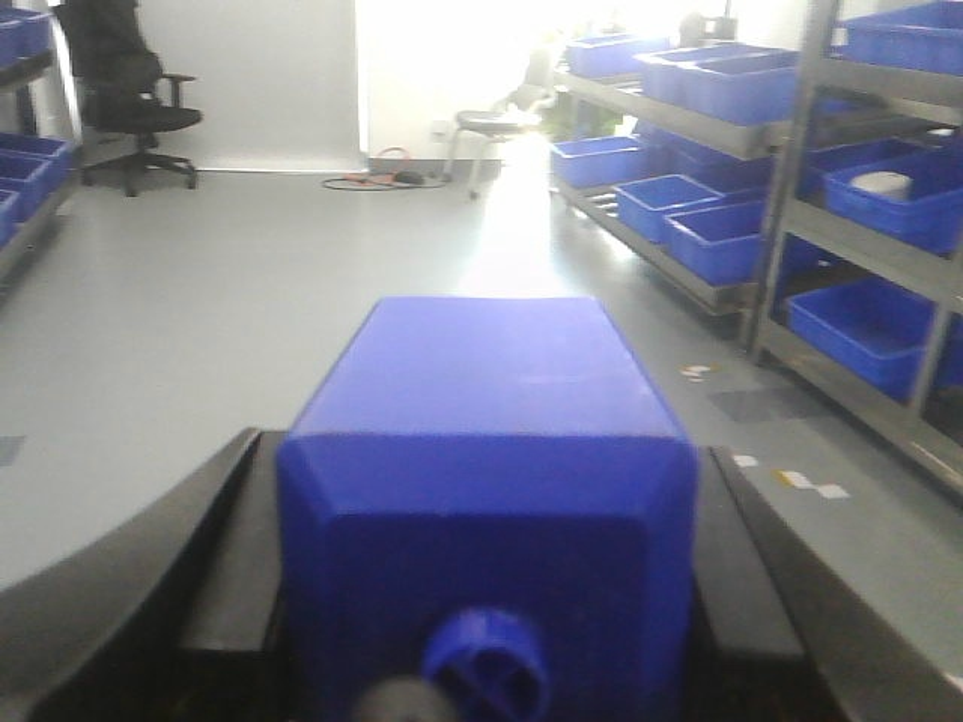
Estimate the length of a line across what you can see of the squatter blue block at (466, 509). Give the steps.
Real size: about 4.2 cm
Edges: (280, 509), (694, 509)
Size in the image = 694 - 280 = 414 px
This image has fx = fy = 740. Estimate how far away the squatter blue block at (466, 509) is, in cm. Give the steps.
Depth = focal length * real size / size in the image = 740 * 4.2 / 414 = 7.5 cm
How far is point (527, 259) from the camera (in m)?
3.264
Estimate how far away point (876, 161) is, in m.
2.310
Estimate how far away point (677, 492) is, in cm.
7.4
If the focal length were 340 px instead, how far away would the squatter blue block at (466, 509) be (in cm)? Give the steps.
Depth = focal length * real size / size in the image = 340 * 4.2 / 414 = 3.4 cm
